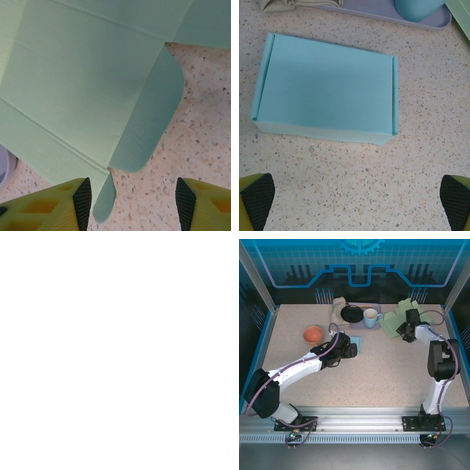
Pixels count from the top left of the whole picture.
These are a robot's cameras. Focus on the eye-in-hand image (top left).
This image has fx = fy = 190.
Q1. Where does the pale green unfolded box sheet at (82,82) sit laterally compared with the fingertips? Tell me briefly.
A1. Maybe 4.2 cm to the left.

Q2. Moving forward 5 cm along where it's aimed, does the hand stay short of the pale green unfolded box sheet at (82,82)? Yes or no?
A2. Yes

